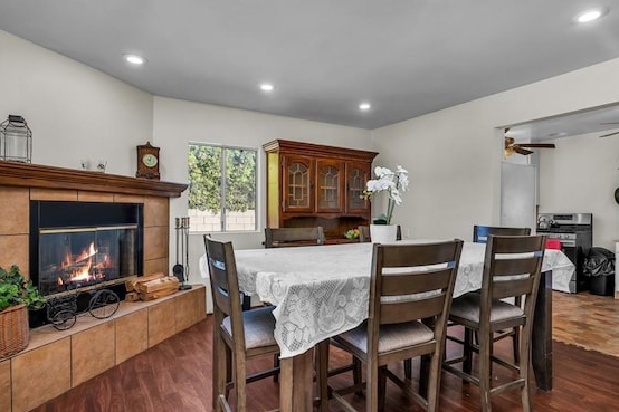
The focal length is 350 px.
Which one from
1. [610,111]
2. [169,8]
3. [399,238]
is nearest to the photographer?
[169,8]

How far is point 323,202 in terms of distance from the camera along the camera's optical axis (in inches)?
182

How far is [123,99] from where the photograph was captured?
356 centimetres

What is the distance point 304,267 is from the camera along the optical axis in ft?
5.53

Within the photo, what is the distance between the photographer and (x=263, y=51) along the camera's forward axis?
2.81 metres

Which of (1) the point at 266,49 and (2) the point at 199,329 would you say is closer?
(1) the point at 266,49

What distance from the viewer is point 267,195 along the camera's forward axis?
457cm

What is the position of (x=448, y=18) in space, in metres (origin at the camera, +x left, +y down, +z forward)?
(-0.91, -1.23, 2.27)

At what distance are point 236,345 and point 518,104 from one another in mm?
3547

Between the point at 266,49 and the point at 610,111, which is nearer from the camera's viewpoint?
the point at 266,49

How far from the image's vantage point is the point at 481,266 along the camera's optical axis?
1867mm

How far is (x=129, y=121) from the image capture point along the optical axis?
11.9ft

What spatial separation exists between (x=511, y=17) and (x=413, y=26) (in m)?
0.61

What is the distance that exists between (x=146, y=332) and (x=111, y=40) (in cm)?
233

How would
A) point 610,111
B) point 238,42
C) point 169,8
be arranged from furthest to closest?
point 610,111, point 238,42, point 169,8

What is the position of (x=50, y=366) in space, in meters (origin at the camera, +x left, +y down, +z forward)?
(1.60, 1.00, 2.21)

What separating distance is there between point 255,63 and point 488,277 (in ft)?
8.08

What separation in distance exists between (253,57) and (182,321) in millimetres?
2530

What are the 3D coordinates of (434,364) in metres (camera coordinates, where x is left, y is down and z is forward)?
(-0.57, 0.72, 1.58)

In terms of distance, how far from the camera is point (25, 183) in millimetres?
2363

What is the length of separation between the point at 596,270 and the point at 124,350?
6.01 meters

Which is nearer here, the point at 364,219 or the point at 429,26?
the point at 429,26

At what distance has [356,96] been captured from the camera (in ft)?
12.8
